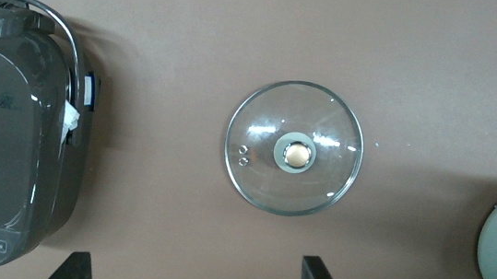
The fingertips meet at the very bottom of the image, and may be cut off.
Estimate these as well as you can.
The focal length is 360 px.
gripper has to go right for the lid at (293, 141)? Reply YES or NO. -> YES
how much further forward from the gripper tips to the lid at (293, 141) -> 42.2cm
